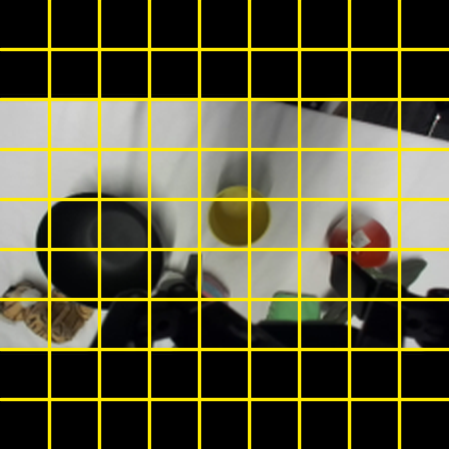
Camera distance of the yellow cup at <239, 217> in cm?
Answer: 37.7
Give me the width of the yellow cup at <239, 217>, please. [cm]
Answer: 8.5
